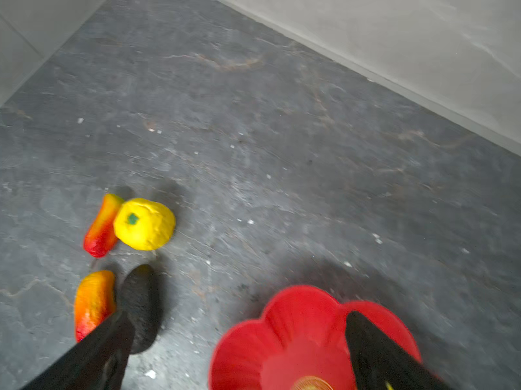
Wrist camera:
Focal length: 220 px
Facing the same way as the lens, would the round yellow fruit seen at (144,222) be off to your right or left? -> Left
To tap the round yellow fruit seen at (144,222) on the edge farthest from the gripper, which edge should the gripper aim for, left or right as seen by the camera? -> Left
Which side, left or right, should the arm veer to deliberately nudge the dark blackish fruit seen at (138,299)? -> Left
